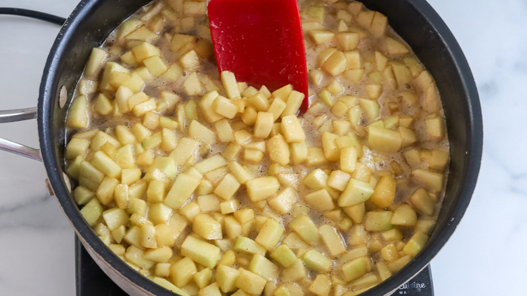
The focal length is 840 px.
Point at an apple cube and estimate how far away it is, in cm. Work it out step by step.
Pixel: (201, 251)
Opposite edges: (182, 243), (217, 259)
Span in the image = √((217 - 182)² + (259 - 243)²) = 38 px
Real span ≈ 2.3 cm
Distance = focal length × real span / span in the image = 840 × 2.3 / 38 = 50.8 cm
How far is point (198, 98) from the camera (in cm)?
56.9
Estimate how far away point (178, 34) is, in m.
0.58
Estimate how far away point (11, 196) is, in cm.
58.8
